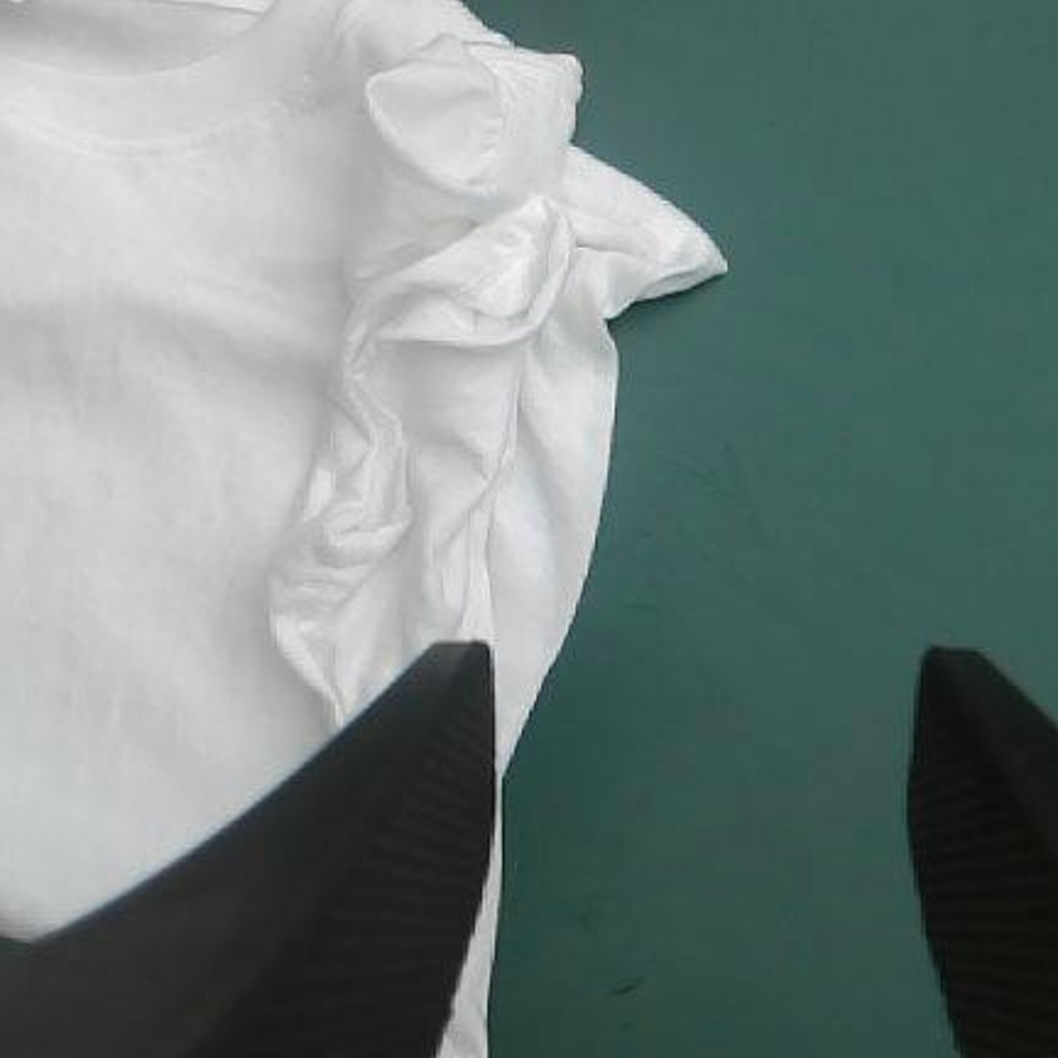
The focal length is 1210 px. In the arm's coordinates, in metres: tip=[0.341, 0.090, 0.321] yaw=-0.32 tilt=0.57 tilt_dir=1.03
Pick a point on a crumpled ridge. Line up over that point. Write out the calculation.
Crumpled ridge: pixel (434, 339)
Spot straight below the gripper: (573, 674)
Error right in the picture ≈ -0.042 m
Error up in the picture ≈ 0.086 m
Picture right, in the arm's axes = (cos(yaw), sin(yaw)) = (cos(-0.32), sin(-0.32)) = (0.949, -0.315)
Picture up, in the arm's axes = (-sin(yaw), cos(yaw)) = (0.315, 0.949)
Move = error right × picture right + error up × picture up = -0.042 × (0.949, -0.315) + 0.086 × (0.315, 0.949) = (-0.013, 0.095) m
New position = tip + move = (0.341, 0.090) + (-0.013, 0.095) = (0.328, 0.185) m
Distance to move = √((-0.013)² + 0.095²) = 0.096 m
Already lined up (within 0.02 m)? 0.096 ≥ 0.02, so no
